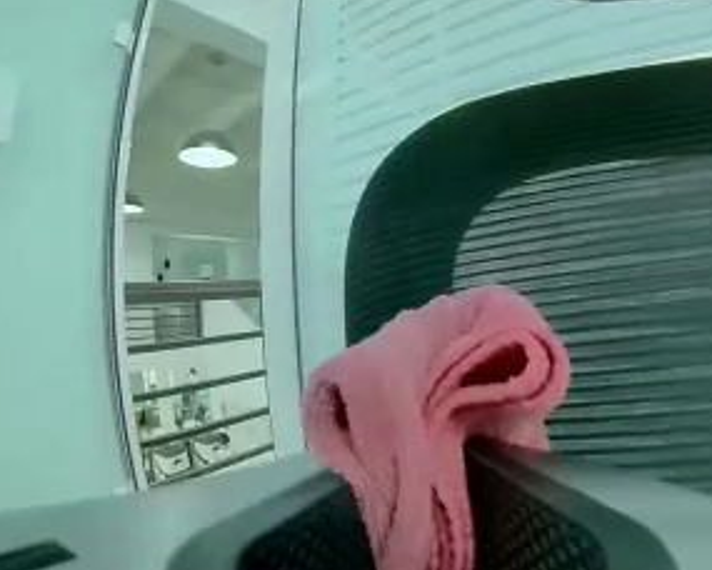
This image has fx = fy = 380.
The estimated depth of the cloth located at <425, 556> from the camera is 0.084 meters.
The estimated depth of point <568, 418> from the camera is 0.121 meters.
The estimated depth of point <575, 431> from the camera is 0.119 meters.
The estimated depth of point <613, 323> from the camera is 0.114 meters.
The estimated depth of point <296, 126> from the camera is 0.374 meters.
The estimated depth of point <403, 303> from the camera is 0.167 meters.
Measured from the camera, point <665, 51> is 0.155 meters away.
